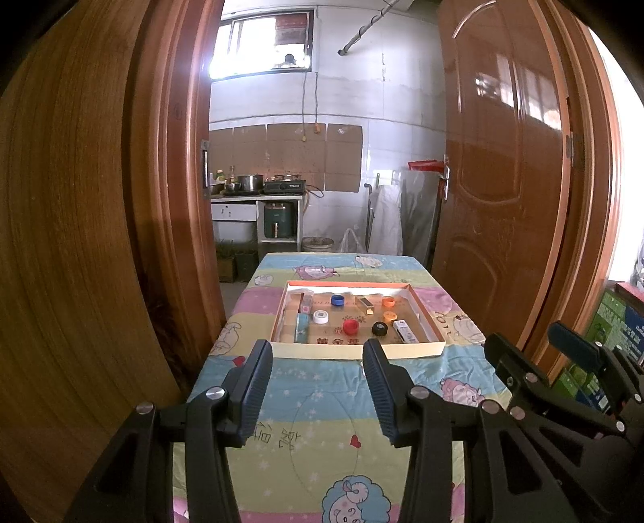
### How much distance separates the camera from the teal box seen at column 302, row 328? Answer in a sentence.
Seen from the camera, the teal box seen at column 302, row 328 lies at a depth of 44.4 cm.

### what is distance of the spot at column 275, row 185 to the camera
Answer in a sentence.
Relative to the camera, the spot at column 275, row 185 sits at a depth of 172.0 cm.

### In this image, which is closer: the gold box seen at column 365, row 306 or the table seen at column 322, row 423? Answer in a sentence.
The nearer to the camera, of the gold box seen at column 365, row 306 and the table seen at column 322, row 423, is the table.

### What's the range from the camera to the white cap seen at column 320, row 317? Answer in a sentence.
The white cap seen at column 320, row 317 lies at roughly 47.2 cm from the camera.

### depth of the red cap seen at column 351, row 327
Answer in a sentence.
As far as I can tell, the red cap seen at column 351, row 327 is 45.1 cm from the camera.

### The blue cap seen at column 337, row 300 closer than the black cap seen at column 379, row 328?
no

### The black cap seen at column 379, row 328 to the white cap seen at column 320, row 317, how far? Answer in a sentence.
The direct distance between the black cap seen at column 379, row 328 and the white cap seen at column 320, row 317 works out to 11.3 cm.

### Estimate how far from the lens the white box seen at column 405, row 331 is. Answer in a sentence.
The white box seen at column 405, row 331 appears at a camera distance of 43.8 cm.

